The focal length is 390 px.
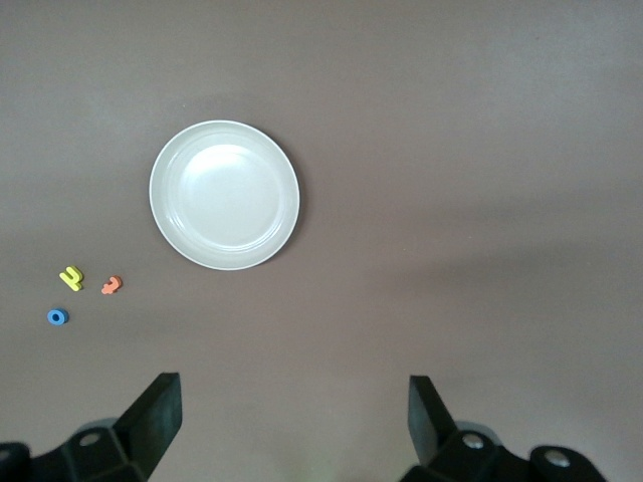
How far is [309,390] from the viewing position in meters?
0.61

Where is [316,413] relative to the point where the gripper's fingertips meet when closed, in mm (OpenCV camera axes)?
(-1, 213, 456)

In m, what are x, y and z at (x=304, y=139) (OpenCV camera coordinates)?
(-0.025, -0.138, 0.516)

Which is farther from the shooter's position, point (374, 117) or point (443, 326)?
point (443, 326)

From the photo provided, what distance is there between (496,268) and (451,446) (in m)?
0.50

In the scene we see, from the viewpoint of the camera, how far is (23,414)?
2.046ft

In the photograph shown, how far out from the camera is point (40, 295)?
0.57 meters

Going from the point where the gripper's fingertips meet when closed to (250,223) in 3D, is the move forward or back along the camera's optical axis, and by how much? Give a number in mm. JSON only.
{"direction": "forward", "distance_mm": 377}

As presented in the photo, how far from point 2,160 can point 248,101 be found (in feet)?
1.14

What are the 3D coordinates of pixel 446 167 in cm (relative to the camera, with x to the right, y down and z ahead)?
(16.5, -10.2, 52.4)

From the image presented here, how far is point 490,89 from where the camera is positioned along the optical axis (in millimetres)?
499

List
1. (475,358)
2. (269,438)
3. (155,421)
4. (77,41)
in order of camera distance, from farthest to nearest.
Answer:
(269,438), (475,358), (77,41), (155,421)

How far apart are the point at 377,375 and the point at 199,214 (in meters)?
0.36

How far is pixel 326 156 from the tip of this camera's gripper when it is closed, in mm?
399

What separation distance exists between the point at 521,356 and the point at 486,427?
0.436 ft

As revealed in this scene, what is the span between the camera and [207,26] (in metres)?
0.48

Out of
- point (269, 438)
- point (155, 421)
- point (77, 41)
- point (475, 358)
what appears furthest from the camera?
point (269, 438)

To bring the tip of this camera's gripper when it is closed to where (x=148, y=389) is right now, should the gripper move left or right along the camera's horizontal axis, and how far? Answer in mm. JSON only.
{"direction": "left", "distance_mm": 50}

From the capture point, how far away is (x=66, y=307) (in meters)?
0.58

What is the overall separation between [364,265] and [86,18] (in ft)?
1.57

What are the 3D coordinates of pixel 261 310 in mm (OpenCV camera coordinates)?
(-93, 101, 578)

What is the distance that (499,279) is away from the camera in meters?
0.56

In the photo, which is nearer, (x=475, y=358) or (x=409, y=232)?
(x=409, y=232)

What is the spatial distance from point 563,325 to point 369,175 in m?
0.37

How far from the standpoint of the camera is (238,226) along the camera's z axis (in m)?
0.54

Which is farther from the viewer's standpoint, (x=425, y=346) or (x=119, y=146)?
(x=425, y=346)

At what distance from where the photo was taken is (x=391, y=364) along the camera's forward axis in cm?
59.7
